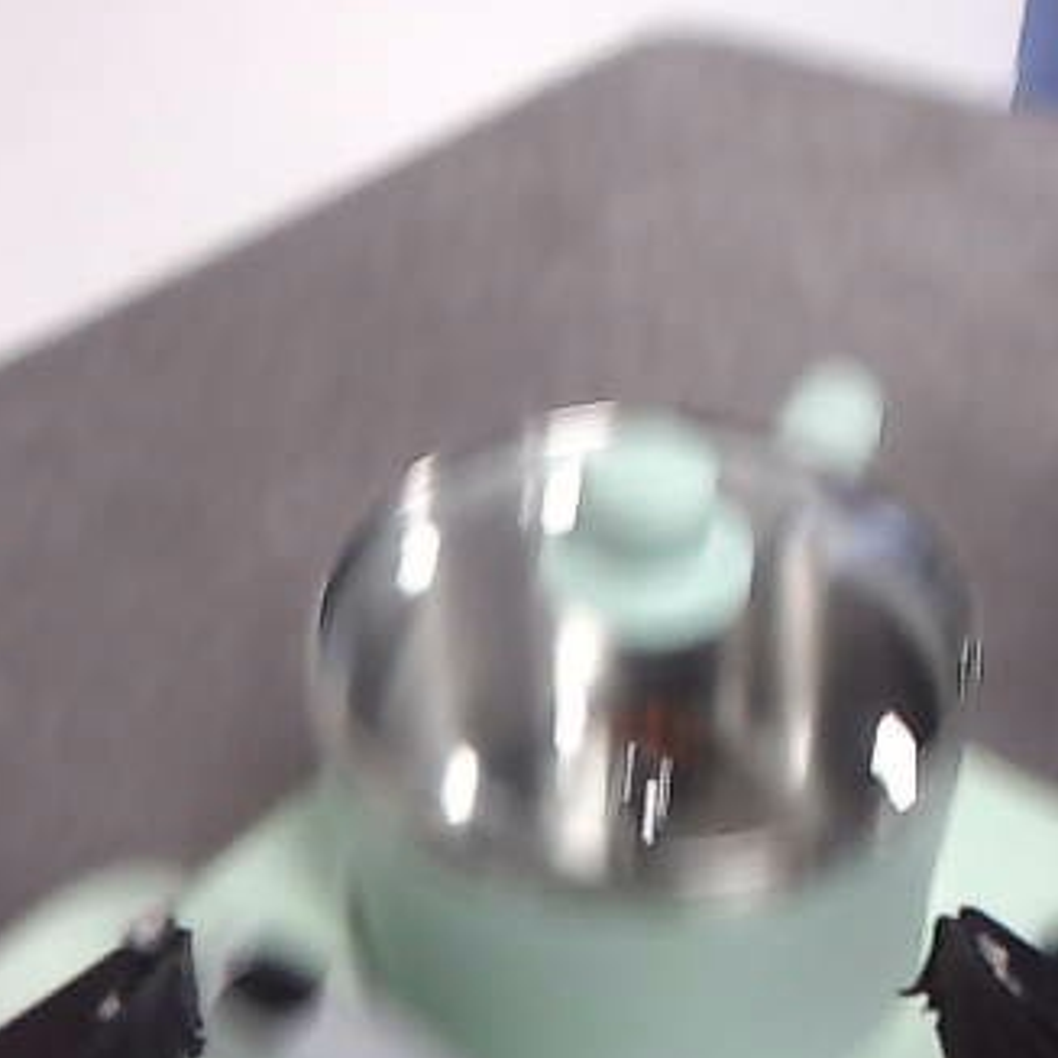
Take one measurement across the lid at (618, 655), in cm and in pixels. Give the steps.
Physical size ~ 15.9 cm
Endpoints: (316, 693), (965, 612)
Size in the image = sqrt((965 - 316)**2 + (693 - 612)**2) = 654 px
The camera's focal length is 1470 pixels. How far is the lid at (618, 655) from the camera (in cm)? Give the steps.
Distance = focal length * physical size / size in the image = 1470 * 15.9 / 654 = 35.7 cm
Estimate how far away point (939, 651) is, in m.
0.36
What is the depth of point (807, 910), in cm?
31.0
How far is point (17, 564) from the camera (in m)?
0.61
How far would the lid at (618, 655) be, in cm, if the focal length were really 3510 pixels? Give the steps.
Distance = focal length * physical size / size in the image = 3510 * 15.9 / 654 = 85.3 cm
